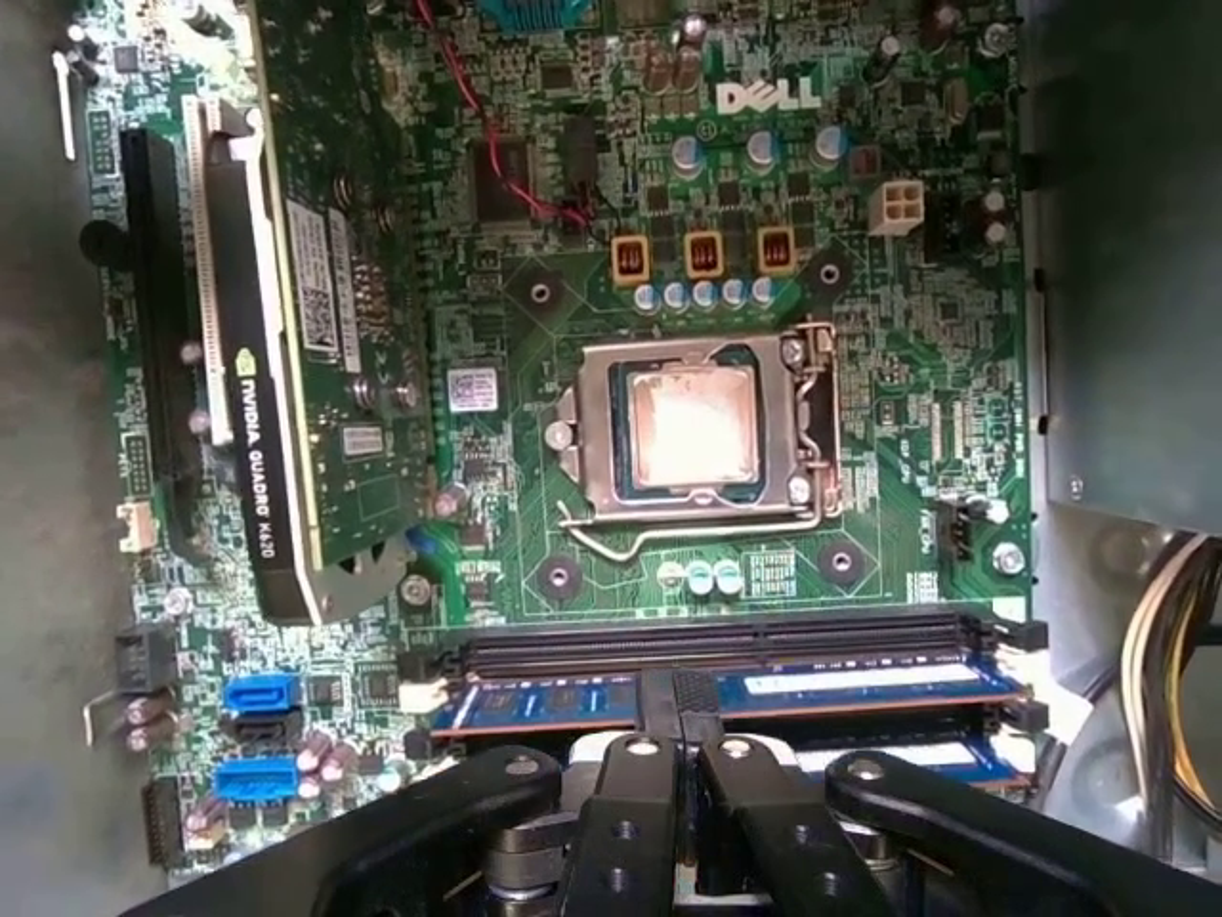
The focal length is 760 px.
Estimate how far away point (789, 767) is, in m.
0.115
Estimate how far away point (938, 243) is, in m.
0.190
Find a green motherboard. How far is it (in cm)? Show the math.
Position in the image: (652, 281)
Endpoints: (119, 438), (1023, 399)
Size in pixels = √((1023 - 119)² + (438 - 399)²) = 905 px
Real size ≈ 24.2 cm
Distance from the camera = focal length × real size / size in pixels = 760 × 24.2 / 905 = 20.3 cm
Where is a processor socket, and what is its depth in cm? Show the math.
Position in the image: (684, 428)
Endpoints: (548, 427), (836, 420)
Size in pixels = √((836 - 548)² + (427 - 420)²) = 288 px
Real size ≈ 7.5 cm
Distance from the camera = focal length × real size / size in pixels = 760 × 7.5 / 288 = 19.8 cm
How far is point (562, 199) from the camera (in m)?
0.196
